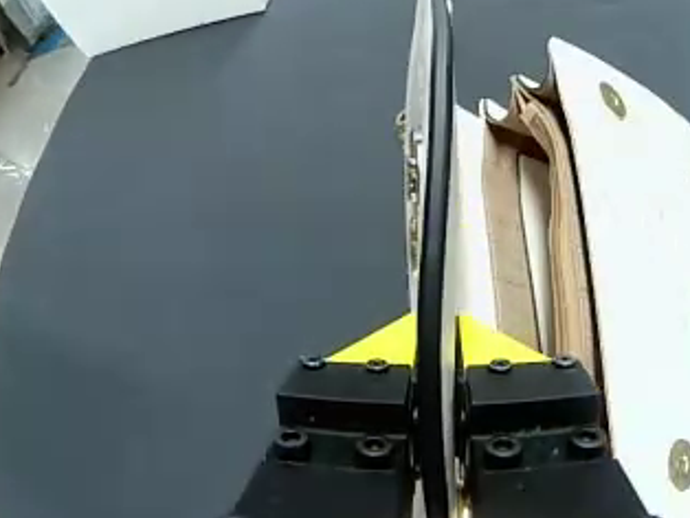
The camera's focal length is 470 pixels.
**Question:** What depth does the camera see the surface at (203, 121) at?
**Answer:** 40.2 cm

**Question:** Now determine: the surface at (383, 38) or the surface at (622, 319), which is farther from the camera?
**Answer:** the surface at (383, 38)

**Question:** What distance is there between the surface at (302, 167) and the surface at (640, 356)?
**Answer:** 26.8 cm

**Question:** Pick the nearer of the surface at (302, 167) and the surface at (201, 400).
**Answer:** the surface at (201, 400)

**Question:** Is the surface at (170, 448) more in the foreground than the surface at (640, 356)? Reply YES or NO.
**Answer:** NO

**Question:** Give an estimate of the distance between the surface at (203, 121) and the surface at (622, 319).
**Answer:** 37.8 cm

